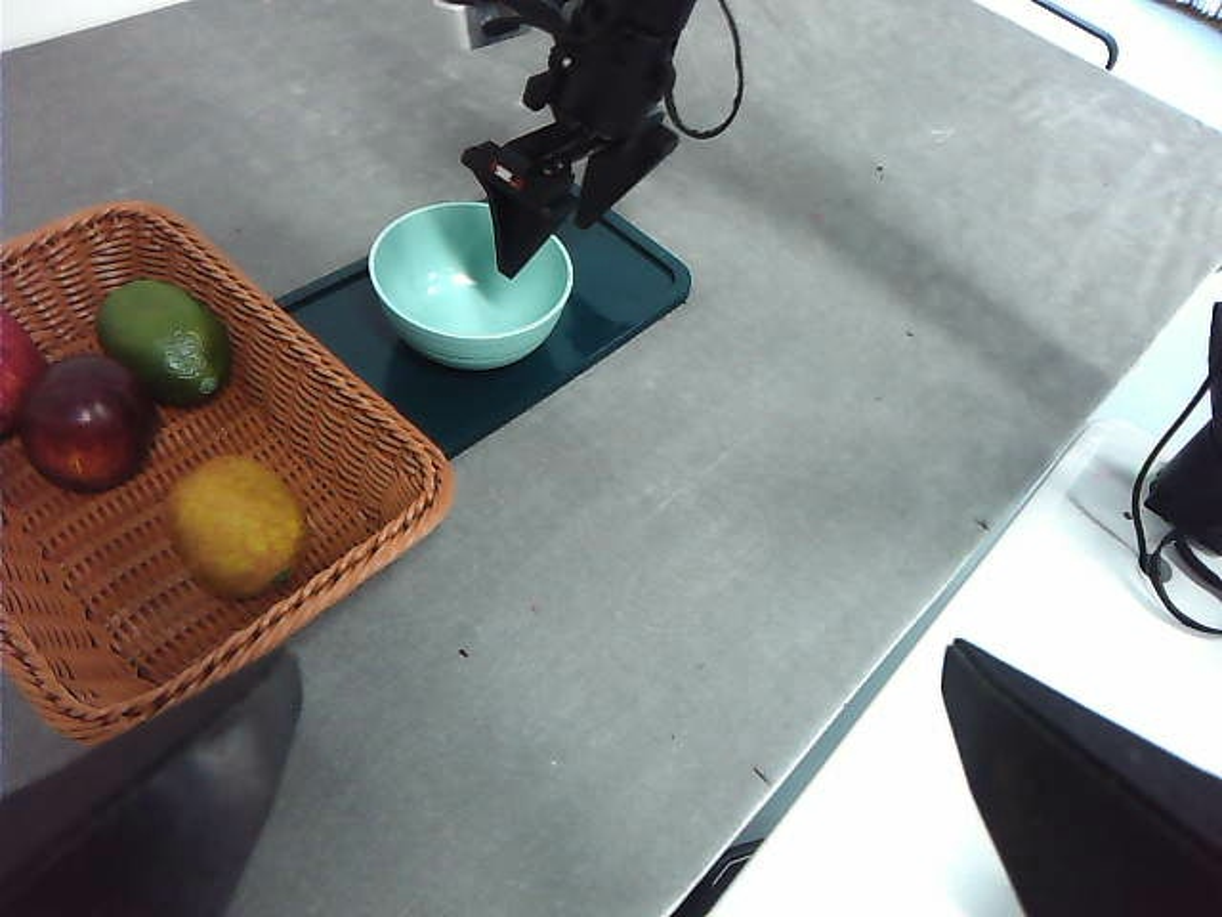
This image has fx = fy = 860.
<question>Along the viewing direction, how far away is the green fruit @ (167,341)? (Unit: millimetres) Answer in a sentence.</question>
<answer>The camera is 452 mm from the green fruit @ (167,341).</answer>
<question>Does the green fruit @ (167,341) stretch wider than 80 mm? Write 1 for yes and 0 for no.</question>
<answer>0</answer>
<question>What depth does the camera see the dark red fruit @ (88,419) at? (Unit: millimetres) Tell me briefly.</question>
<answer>416 mm, roughly.</answer>
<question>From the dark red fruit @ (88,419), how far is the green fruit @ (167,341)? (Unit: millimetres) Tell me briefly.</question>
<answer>About 59 mm, straight-line.</answer>
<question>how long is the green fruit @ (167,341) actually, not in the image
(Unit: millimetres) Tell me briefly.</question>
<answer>Approximately 75 mm.</answer>
